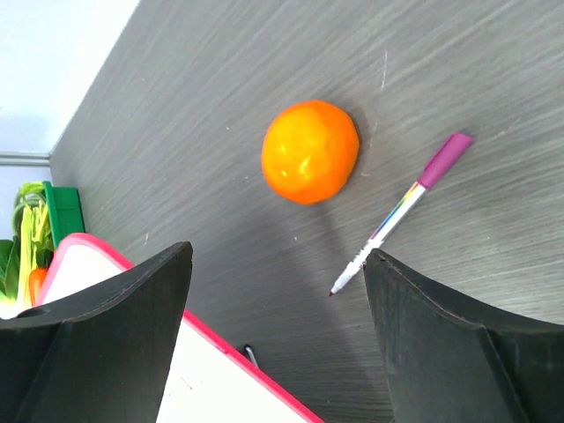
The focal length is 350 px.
camera-to-orange seen at <310, 150> distance: 0.25 m
the spot at pixel <500, 238> distance from viewpoint: 0.22 m
the purple-capped marker seen at <401, 214> to the orange seen at <310, 150> straight line: 0.08 m
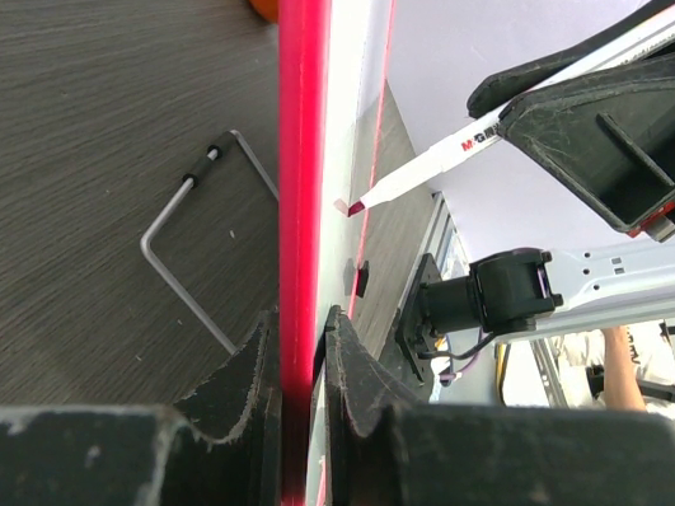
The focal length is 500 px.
camera-to-marker seen at <413, 178> distance: 0.17 m
the spot at pixel <441, 337> distance from viewpoint: 0.61 m
the marker seen at <413, 178> to the spot at pixel <559, 204> straight line: 0.73 m
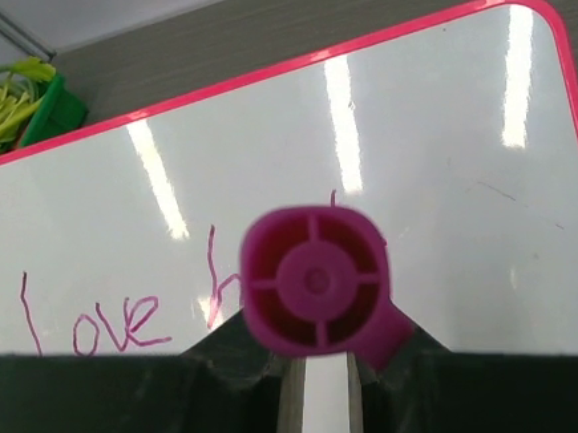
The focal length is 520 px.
camera-to-magenta plastic marker seen at <316, 279> distance: 0.06 m
the spot at pixel <221, 303> distance from viewpoint: 0.29 m
the spot at pixel <172, 81> to the magenta plastic marker seen at <316, 279> straight line: 0.64 m
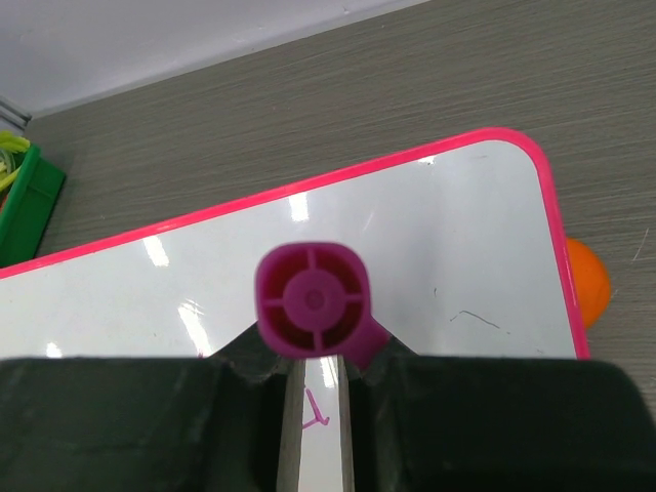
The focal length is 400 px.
camera-to-magenta marker seen at <313, 297> distance: 0.06 m
the spot at pixel <223, 135> distance from viewpoint: 0.50 m
the orange ball seen at <592, 279> to the magenta marker seen at <313, 297> straight line: 0.25 m
